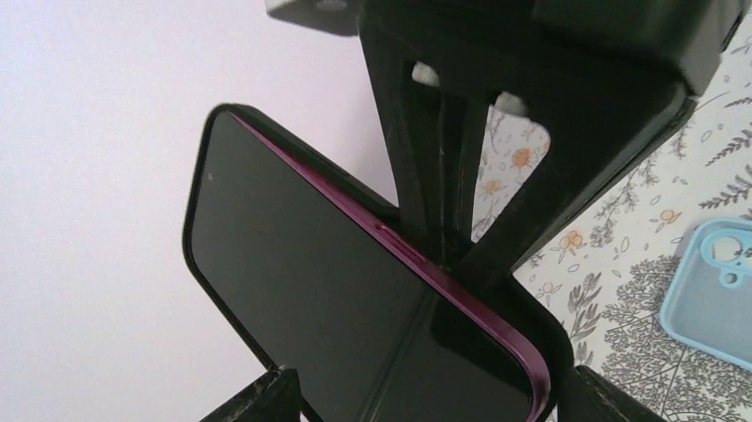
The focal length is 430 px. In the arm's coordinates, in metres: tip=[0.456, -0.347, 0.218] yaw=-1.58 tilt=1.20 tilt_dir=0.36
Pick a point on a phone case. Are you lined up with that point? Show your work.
Phone case: at (751, 296)
Going straight down, the gripper lands at: (481, 405)
Error right in the image ≈ 0.049 m
Error up in the image ≈ 0.077 m
Image right, in the arm's axes = (cos(yaw), sin(yaw)) = (cos(-1.58), sin(-1.58)) = (-0.009, -1.000)
Image up, in the arm's axes = (-sin(yaw), cos(yaw)) = (1.000, -0.009)
Move = error right × image right + error up × image up = 0.049 × (-0.009, -1.000) + 0.077 × (1.000, -0.009) = (0.077, -0.050) m
New position = tip + move = (0.456, -0.347) + (0.077, -0.050) = (0.533, -0.397) m
Length of the move = √(0.077² + (-0.050)²) = 0.092 m
Lined up (within 0.02 m)? 0.092 ≥ 0.02, so no
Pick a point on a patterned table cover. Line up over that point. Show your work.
Patterned table cover: at (745, 165)
Going straight down, the gripper lands at: (481, 405)
Error right in the image ≈ 0.078 m
Error up in the image ≈ 0.156 m
Image right, in the arm's axes = (cos(yaw), sin(yaw)) = (cos(-1.58), sin(-1.58)) = (-0.009, -1.000)
Image up, in the arm's axes = (-sin(yaw), cos(yaw)) = (1.000, -0.009)
Move = error right × image right + error up × image up = 0.078 × (-0.009, -1.000) + 0.156 × (1.000, -0.009) = (0.155, -0.079) m
New position = tip + move = (0.456, -0.347) + (0.155, -0.079) = (0.611, -0.426) m
Length of the move = √(0.155² + (-0.079)²) = 0.174 m
Lined up before the move (within 0.02 m)? 0.174 ≥ 0.02, so no
